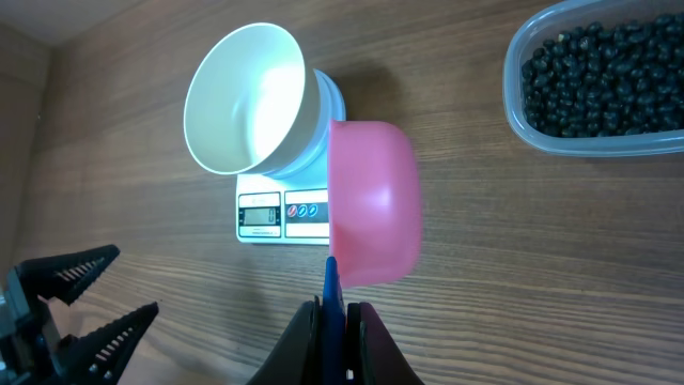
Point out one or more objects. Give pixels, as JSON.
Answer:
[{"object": "clear tub", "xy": [518, 107]}]

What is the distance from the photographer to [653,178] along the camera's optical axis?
0.896ft

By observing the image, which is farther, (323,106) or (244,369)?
(244,369)

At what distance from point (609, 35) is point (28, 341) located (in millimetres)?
527

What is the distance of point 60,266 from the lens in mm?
335

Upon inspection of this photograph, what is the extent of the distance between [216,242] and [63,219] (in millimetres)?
441

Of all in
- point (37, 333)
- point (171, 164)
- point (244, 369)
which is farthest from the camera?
point (171, 164)

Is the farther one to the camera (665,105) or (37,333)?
(37,333)

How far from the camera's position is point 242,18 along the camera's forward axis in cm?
54.1

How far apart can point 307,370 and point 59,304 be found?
2.670 ft

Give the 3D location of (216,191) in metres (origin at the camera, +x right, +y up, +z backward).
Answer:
(-0.177, 0.000, -0.503)

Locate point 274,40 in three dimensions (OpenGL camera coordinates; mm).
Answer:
(-70, 167, -379)

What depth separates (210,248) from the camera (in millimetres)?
491

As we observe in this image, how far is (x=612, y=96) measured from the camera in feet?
0.815

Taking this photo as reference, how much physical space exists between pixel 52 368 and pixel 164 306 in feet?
0.784

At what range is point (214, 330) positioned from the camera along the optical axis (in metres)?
0.463

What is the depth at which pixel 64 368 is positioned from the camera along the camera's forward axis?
260 millimetres

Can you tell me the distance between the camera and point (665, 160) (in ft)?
0.891
